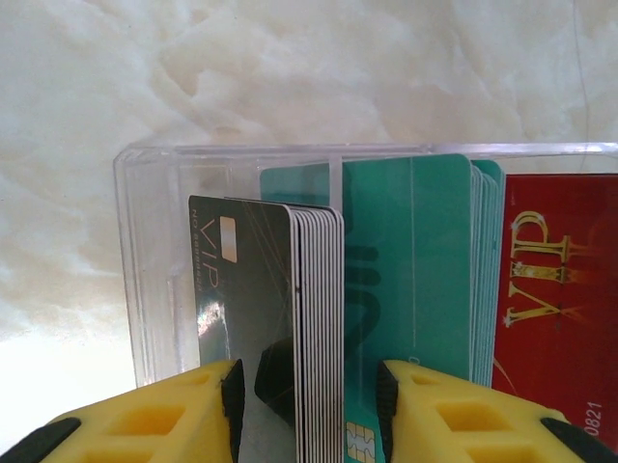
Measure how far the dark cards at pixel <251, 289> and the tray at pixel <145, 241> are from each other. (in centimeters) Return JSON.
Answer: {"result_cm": 5.2}
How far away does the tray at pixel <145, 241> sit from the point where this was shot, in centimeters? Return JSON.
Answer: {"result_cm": 11.9}
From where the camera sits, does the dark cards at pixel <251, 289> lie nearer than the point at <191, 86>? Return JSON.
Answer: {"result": true}
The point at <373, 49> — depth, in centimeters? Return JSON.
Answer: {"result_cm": 13.0}
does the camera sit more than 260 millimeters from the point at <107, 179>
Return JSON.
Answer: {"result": false}
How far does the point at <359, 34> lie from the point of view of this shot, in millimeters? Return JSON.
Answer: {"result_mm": 128}
